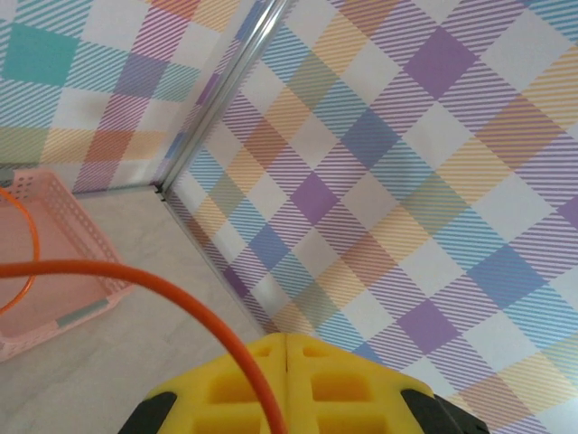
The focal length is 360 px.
Q: What depth would a depth sensor at the camera report for the spot at (563, 136)? Measure in millimetres.
A: Approximately 544 millimeters
Q: Based on this photo, what's the distance between the spot at (56, 313) and the spot at (31, 246)? Measure in millimetres.
A: Approximately 138 millimeters
Q: What is the distance between the camera and the spot at (405, 18)? Measure in millimetres.
A: Approximately 628 millimeters
Q: Is the spot at (163, 361) more than 300 millimeters from where the picture was taken? Return a boolean.
A: True
Q: Would you say the spot at (431, 298) lies more than 300 millimeters from where the camera is? Return a boolean.
A: True
Q: Say the depth of the spot at (432, 58). Measure in millimetres.
A: Approximately 618 millimeters
Q: Distance of the spot at (431, 298) relative to the spot at (432, 58)? Measure in millimetres.
A: Approximately 446 millimeters
Q: Estimate the distance from the camera to the spot at (56, 313). Measure in millimetres.
A: Approximately 581 millimeters
